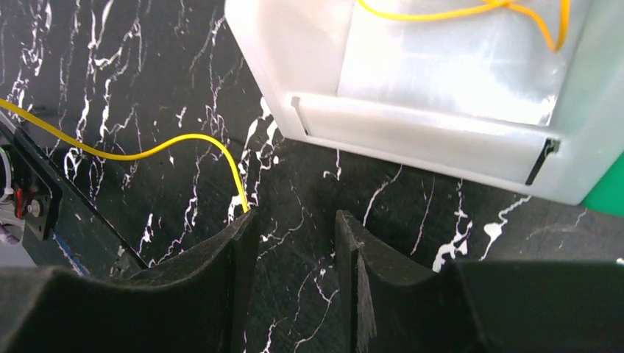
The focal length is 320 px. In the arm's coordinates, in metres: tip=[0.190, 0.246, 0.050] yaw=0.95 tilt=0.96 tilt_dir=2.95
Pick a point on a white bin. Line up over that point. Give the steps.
White bin: pixel (411, 125)
Spot straight below the gripper: (332, 208)
Gap right in the picture ≈ 0.054 m
Gap up in the picture ≈ 0.038 m
Picture right, in the arm's axes = (cos(yaw), sin(yaw)) = (cos(0.95), sin(0.95)) = (0.582, 0.813)
Picture up, in the arm's axes = (-sin(yaw), cos(yaw)) = (-0.813, 0.582)
Move = gap right × picture right + gap up × picture up = 0.054 × (0.582, 0.813) + 0.038 × (-0.813, 0.582) = (0.001, 0.066) m
New position = tip + move = (0.190, 0.246) + (0.001, 0.066) = (0.191, 0.312) m
Distance to move = √(0.001² + 0.066²) = 0.066 m
Already lined up (within 0.02 m)? 0.066 ≥ 0.02, so no
